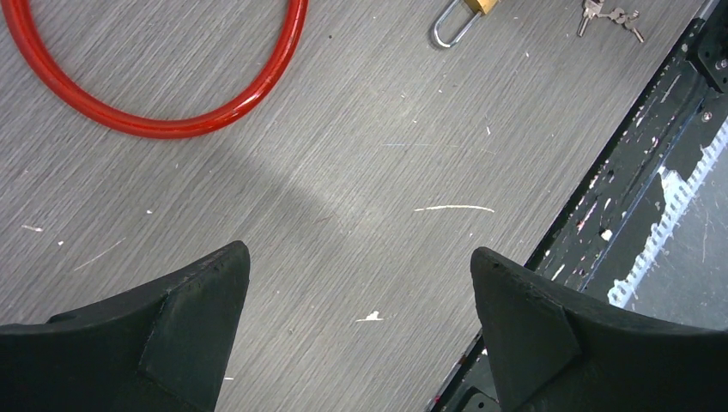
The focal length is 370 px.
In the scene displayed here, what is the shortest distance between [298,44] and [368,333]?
0.24 metres

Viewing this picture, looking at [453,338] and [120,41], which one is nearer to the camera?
[120,41]

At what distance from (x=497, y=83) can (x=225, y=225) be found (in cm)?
25.6

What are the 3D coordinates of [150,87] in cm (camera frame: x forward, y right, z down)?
(24.6, -14.2, -8.1)

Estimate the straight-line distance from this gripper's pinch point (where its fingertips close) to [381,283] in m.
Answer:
0.17

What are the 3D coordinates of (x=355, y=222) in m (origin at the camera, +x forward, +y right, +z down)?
(0.300, -0.006, 0.012)

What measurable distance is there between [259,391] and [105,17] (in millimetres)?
285

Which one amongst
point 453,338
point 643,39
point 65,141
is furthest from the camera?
point 643,39

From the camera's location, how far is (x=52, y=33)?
0.745 ft

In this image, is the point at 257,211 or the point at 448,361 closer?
the point at 257,211

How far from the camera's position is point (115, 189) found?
24.6 cm

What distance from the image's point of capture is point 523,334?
9.9 cm

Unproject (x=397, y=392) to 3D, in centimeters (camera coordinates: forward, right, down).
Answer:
(32.9, 3.1, 16.4)

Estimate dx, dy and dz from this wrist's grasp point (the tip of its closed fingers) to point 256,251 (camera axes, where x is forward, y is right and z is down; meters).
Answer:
(0.129, -0.078, 0.015)

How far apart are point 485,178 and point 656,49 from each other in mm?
240

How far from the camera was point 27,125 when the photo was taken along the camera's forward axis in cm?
22.8

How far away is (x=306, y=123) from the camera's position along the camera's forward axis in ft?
0.92

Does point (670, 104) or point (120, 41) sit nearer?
point (120, 41)

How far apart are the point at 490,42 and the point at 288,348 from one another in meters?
0.31

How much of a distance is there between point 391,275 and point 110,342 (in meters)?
0.26

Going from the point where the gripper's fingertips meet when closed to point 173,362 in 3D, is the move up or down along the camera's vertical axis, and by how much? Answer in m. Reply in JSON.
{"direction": "down", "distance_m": 0.020}

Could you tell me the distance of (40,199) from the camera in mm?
234

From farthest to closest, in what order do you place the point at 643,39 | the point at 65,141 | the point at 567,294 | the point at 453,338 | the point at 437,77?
1. the point at 643,39
2. the point at 453,338
3. the point at 437,77
4. the point at 65,141
5. the point at 567,294

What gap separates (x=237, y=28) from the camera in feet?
0.85

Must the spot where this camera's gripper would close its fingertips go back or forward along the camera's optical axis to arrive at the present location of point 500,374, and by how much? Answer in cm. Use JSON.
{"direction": "back", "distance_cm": 3.4}

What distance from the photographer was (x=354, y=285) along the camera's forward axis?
305mm

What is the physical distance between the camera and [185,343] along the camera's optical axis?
0.10m
